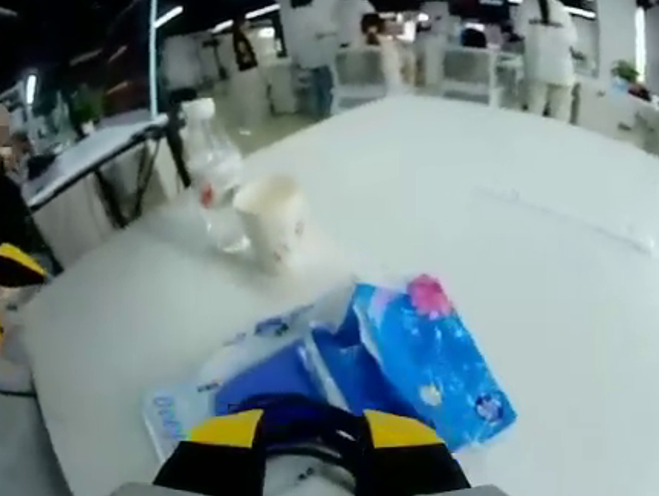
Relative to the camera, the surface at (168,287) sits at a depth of 13.1 inches.
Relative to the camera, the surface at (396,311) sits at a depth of 8.5 inches.
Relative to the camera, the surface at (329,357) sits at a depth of 8.3 inches.
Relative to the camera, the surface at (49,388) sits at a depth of 8.6 inches.
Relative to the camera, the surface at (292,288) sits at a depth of 12.2 inches.
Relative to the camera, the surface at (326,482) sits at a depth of 6.3 inches.
